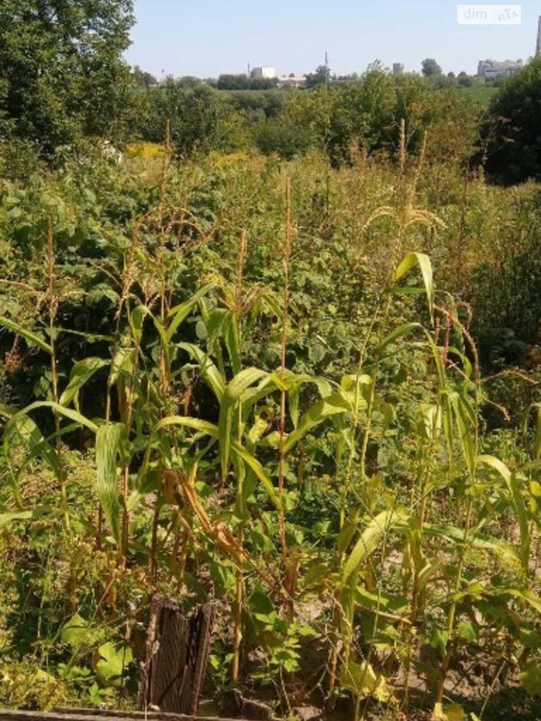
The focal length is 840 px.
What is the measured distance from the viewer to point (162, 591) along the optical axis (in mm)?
2623

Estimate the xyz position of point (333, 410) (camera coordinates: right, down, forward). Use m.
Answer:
(0.18, 0.14, 2.36)

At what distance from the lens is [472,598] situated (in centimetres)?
251

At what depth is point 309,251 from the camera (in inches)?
234

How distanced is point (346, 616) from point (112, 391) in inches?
101

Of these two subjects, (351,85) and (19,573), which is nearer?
(19,573)

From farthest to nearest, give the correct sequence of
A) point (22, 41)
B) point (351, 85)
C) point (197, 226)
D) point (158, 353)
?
point (351, 85), point (22, 41), point (158, 353), point (197, 226)

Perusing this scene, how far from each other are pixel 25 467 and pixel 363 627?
1152 millimetres

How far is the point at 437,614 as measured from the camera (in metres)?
2.79

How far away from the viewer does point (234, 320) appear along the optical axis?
236cm

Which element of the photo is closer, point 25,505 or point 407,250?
point 25,505

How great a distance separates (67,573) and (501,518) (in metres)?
1.85

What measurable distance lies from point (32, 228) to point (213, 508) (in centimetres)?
276

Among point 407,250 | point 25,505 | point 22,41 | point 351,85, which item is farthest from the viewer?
point 351,85

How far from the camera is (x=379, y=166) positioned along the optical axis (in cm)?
1121

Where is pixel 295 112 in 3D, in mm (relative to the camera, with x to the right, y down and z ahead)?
(891, -8834, 30062)

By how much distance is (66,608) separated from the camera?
2.70 meters

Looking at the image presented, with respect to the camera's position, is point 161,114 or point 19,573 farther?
point 161,114

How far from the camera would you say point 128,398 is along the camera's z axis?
2.54m

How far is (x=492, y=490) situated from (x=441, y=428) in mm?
269

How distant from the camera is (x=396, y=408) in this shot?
417cm

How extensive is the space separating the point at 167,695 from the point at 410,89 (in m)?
29.3

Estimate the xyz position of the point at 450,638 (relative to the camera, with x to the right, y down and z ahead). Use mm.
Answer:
(510, 789, 2396)
